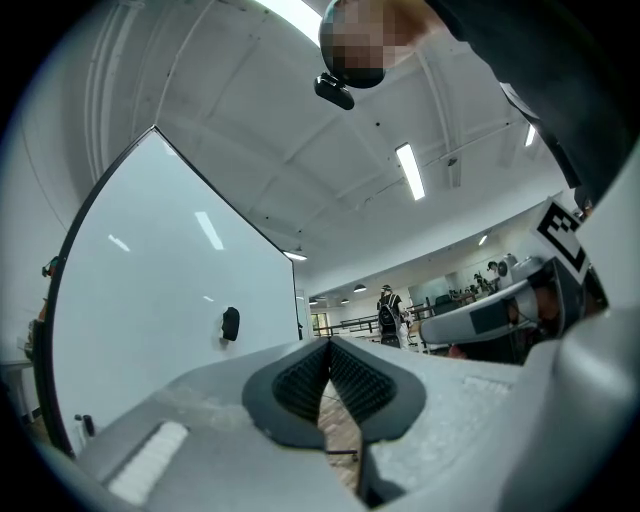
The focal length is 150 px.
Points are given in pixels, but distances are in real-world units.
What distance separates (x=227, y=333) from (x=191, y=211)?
0.453 metres

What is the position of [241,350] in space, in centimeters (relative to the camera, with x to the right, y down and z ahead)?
(-32.2, 36.5, 49.9)

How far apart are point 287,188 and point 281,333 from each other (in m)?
2.696

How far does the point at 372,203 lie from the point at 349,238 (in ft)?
4.027

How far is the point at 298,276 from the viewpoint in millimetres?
4875

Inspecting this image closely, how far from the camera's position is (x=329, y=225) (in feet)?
12.546

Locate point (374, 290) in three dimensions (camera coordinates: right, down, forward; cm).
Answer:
(165.4, 104.0, 466.5)

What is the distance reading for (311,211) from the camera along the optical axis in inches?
131.98

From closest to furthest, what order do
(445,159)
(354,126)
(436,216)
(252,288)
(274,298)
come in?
(252,288)
(274,298)
(354,126)
(445,159)
(436,216)

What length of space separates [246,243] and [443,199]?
4.242 m

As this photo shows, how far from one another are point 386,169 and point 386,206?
1.009 m

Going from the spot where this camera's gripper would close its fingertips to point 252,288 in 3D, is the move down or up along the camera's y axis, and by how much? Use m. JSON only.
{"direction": "down", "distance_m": 0.095}

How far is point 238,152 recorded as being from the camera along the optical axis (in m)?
1.986

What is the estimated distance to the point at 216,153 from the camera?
1.894 metres

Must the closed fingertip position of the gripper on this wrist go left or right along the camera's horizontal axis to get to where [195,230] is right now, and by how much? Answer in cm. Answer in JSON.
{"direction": "left", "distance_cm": 46.1}

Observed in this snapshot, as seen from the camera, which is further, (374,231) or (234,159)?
(374,231)

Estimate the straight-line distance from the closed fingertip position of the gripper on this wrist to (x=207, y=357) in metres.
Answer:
0.510

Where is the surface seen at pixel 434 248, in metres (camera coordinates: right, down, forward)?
(2.585, -0.229, 3.043)

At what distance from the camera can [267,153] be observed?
209.8 centimetres

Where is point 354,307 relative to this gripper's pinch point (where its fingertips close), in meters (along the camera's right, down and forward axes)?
(1.044, 1.602, 4.762)

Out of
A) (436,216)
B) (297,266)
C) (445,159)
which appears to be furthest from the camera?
(297,266)

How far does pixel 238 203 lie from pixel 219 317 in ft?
10.552

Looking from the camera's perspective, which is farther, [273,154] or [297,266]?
[297,266]

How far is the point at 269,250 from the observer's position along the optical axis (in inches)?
37.83

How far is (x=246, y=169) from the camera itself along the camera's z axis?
228.9 centimetres

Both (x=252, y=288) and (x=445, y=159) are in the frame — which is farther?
(x=445, y=159)

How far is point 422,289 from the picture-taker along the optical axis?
4125 millimetres
